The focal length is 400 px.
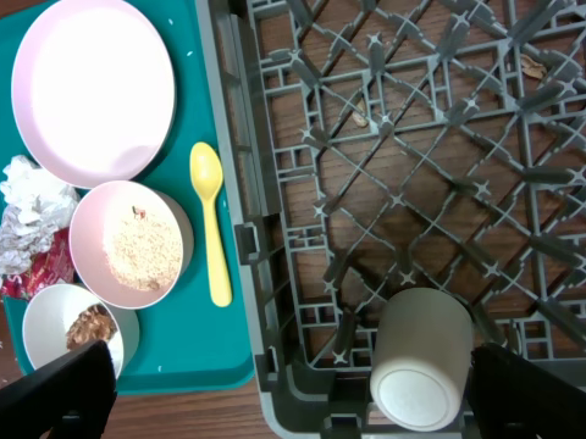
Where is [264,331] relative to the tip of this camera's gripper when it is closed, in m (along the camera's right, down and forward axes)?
(-0.020, 0.047, 0.193)

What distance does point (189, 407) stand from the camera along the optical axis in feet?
1.390

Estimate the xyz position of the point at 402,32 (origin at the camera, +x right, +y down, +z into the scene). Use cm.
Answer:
(8.7, -14.8, 31.2)

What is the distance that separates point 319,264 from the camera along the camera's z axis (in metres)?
0.362

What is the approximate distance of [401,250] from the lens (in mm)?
340

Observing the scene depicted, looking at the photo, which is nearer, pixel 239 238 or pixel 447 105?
pixel 239 238

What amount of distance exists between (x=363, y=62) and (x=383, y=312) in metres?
0.209

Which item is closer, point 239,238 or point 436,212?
point 239,238

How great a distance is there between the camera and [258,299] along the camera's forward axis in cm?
28.5

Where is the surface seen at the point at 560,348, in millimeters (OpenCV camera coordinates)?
(217, 104, 319)

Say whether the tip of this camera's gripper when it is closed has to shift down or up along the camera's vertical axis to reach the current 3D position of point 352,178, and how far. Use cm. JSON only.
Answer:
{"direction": "up", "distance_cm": 7.0}

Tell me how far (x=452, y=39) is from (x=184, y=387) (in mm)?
394

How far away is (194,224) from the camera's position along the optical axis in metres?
0.393

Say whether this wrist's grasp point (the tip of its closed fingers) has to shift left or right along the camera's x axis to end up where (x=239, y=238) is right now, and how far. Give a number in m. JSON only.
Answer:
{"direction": "left", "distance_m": 0.036}

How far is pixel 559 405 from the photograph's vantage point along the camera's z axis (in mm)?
65

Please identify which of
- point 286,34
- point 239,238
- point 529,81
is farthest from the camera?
point 286,34

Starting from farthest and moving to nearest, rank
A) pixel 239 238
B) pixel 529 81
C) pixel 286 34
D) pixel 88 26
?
pixel 88 26 > pixel 286 34 > pixel 529 81 > pixel 239 238

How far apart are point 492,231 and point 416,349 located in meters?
0.132

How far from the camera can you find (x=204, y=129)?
0.380 metres

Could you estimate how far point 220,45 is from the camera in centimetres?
27.6

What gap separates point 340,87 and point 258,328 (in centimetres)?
20.9

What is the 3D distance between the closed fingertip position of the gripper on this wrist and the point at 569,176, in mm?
228

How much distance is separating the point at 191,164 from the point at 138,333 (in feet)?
0.613

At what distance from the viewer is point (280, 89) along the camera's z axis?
1.124 feet

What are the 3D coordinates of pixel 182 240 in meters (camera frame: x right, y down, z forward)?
(-0.102, 0.020, 0.368)

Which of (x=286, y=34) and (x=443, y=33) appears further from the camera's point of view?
(x=286, y=34)

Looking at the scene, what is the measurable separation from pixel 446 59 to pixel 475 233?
0.142 metres
